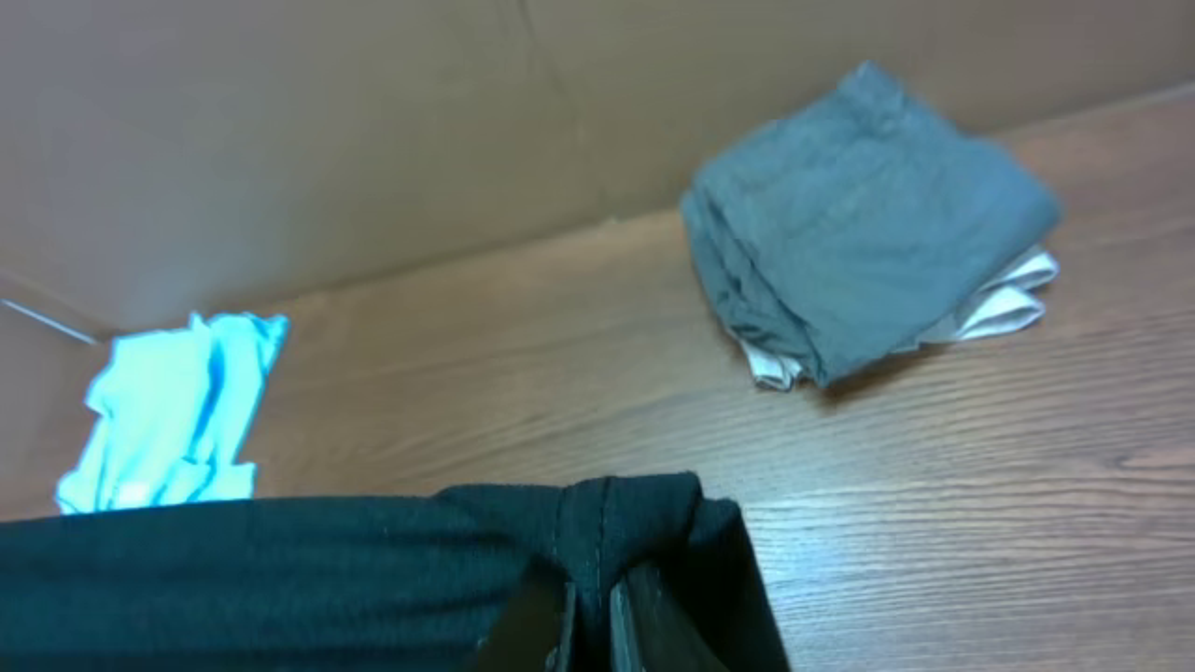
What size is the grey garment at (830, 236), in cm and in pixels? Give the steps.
Actual span: about 27.8 cm
Endpoints: (719, 316), (968, 138)
Apparent span = sqrt((968 - 719)^2 + (316 - 138)^2) = 306 px
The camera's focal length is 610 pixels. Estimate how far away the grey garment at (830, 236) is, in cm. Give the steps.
Distance from the camera = focal length * actual span / apparent span = 610 * 27.8 / 306 = 55.4 cm
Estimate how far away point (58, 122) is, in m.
0.621
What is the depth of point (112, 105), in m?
0.608
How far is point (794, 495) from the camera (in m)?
0.554
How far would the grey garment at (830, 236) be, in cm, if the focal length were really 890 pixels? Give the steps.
Distance from the camera = focal length * actual span / apparent span = 890 * 27.8 / 306 = 80.9 cm
